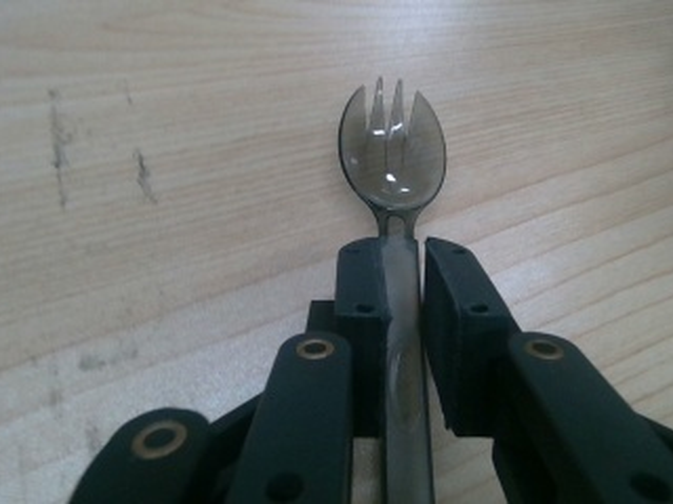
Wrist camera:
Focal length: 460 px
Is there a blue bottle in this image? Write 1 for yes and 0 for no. 0
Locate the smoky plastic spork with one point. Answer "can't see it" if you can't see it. <392, 148>
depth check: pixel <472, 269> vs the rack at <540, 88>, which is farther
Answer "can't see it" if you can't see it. can't see it
